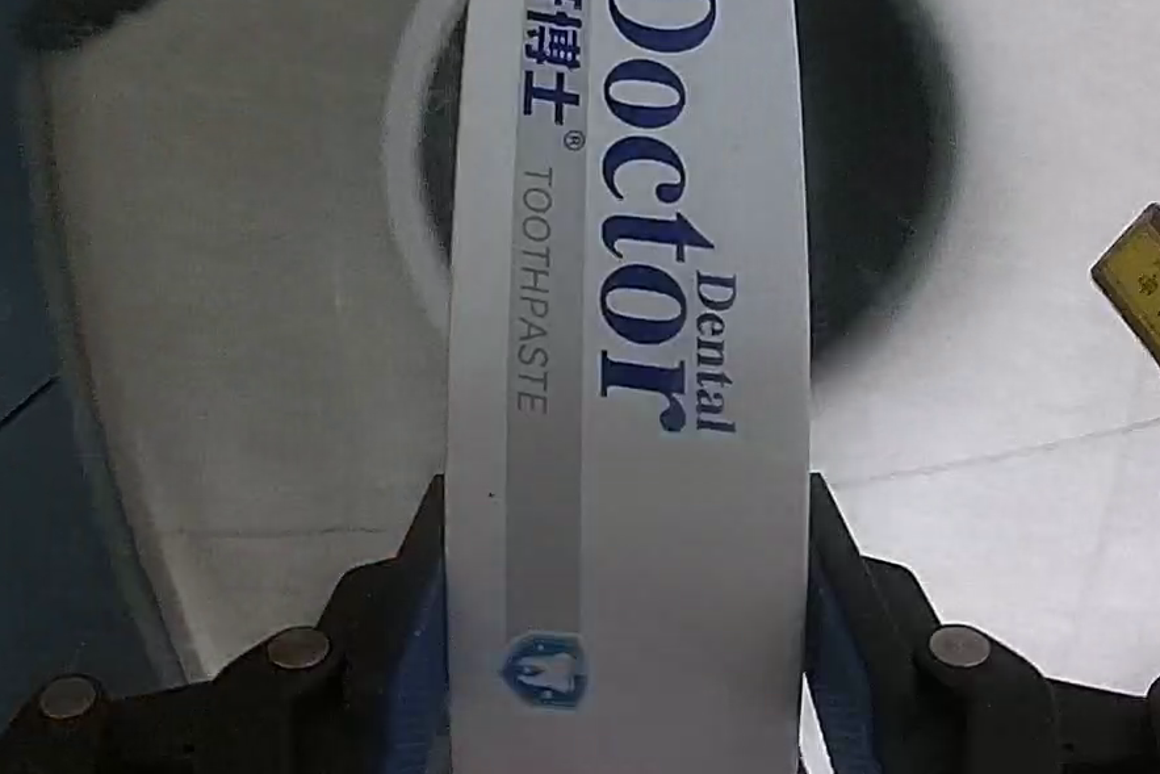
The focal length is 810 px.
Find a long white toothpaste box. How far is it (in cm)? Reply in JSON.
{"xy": [628, 252], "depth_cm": 10.3}
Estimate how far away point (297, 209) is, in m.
0.537
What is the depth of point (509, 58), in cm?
10.8
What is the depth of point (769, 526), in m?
0.097
